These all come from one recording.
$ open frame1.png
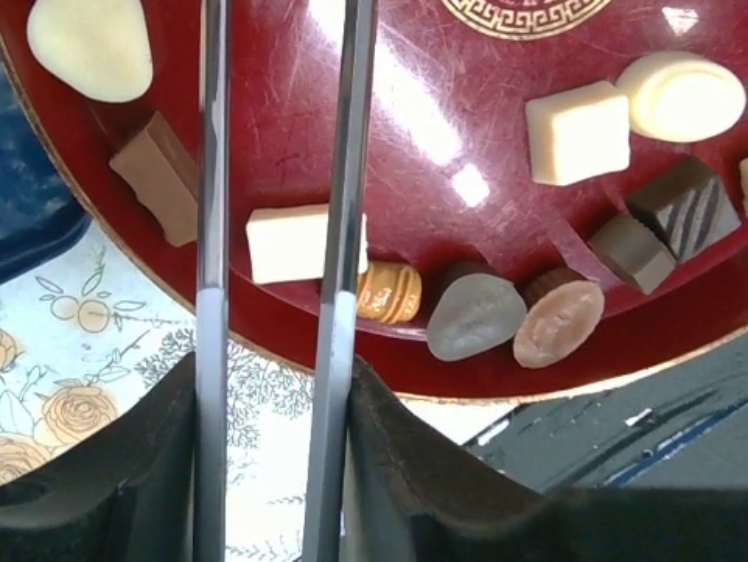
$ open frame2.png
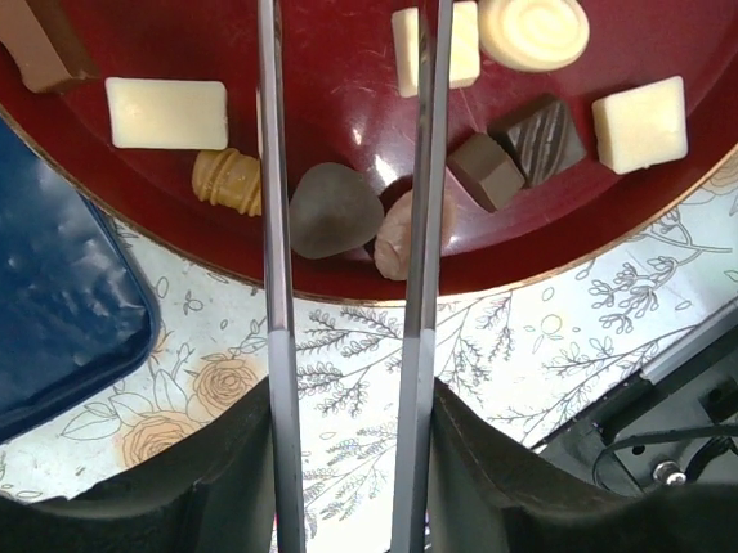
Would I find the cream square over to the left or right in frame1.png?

right

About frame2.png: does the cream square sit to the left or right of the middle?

left

